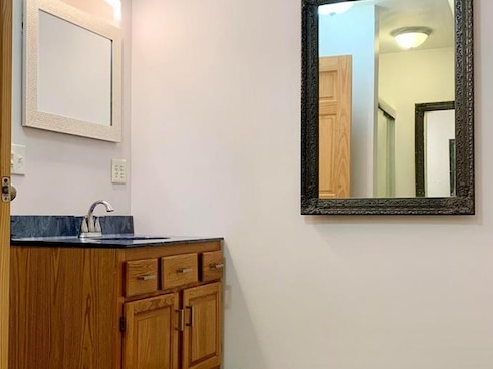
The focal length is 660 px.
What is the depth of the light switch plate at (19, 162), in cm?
277.1
